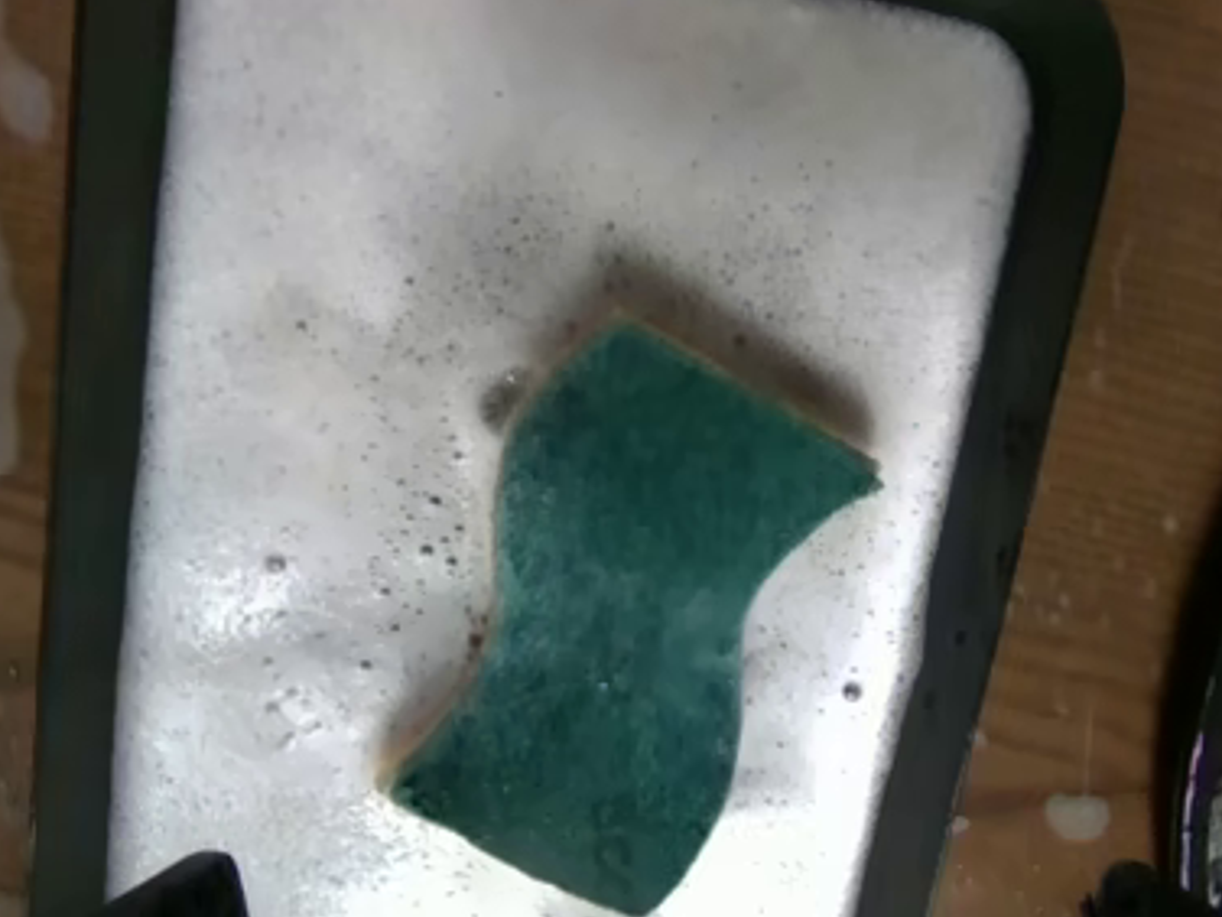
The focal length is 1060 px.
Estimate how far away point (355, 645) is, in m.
0.234
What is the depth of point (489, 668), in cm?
22.4
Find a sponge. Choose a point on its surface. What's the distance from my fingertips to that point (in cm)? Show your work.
Where the fingertips would meet: pixel (657, 915), depth ≈ 9.5 cm
Sponge: pixel (635, 606), depth ≈ 22.4 cm
Forward = object depth − fingertip depth = 22.4 − 9.5 = 12.9 cm
Right of the fingertips ≈ -0.6 cm
Down from the fingertips ≈ -2.0 cm
Total distance = √(forward² + right² + down²) = √(12.9² + (-0.6)² + (-2.0)²) = 13.1 cm
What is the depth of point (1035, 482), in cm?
23.9
